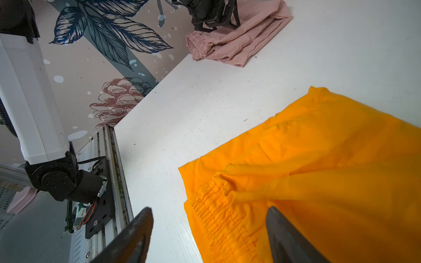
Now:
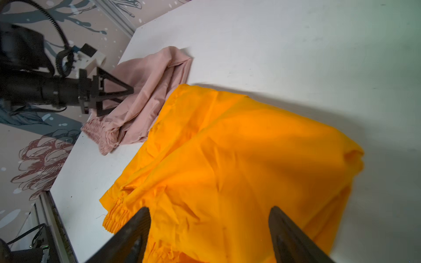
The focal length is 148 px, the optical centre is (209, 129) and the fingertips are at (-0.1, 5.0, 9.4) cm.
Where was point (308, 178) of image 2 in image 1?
out of view
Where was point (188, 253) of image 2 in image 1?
out of view
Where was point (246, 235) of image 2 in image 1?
out of view
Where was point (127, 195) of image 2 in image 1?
[233, 190]
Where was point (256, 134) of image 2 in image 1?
out of view
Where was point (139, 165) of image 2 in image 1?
[243, 158]
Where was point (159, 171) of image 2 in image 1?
[286, 188]
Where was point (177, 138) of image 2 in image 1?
[322, 155]
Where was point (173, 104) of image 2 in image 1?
[312, 107]
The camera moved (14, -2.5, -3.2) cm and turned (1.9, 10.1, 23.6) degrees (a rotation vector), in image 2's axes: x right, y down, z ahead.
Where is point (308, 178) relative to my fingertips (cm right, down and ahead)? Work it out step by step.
Match in image 1: out of view, so can't triangulate
Depth by eye ≈ 12.7 cm
Right of the camera ≈ 8.5 cm
Down from the camera ≈ 4.0 cm
From the fingertips = (right, down, depth) - fingertips = (8.5, 4.0, 12.7) - (-0.1, 5.0, 9.4) = (8.6, -1.0, 3.3) cm
Is that point where the fingertips would close? no
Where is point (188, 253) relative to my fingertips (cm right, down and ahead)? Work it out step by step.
Match in image 1: out of view, so can't triangulate
Depth by eye ≈ 14.7 cm
Right of the camera ≈ -2.2 cm
Down from the camera ≈ 11.6 cm
From the fingertips = (right, down, depth) - fingertips = (-2.2, 11.6, 14.7) - (-0.1, 5.0, 9.4) = (-2.1, 6.6, 5.3) cm
Is that point where the fingertips would close? no
